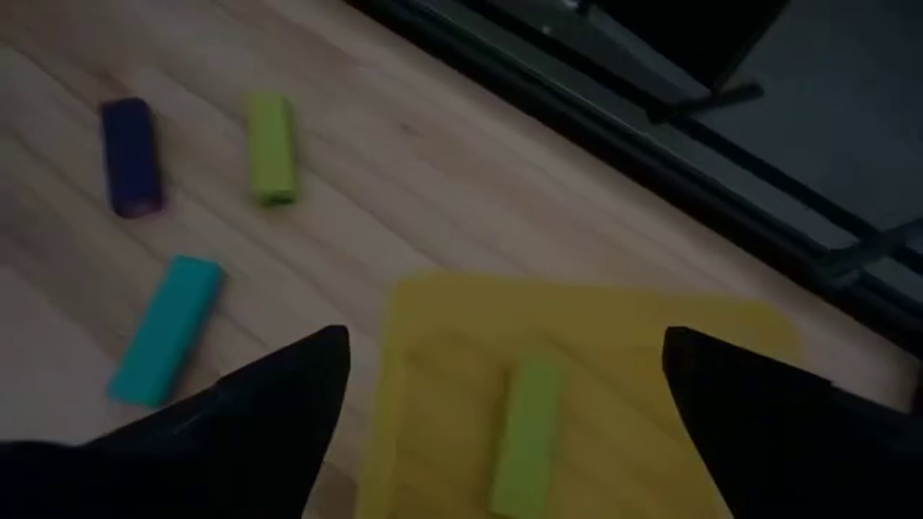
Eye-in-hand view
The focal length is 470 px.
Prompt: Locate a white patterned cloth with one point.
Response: The camera can't see the white patterned cloth from here.

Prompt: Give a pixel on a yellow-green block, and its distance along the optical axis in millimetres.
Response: (527,434), 227mm

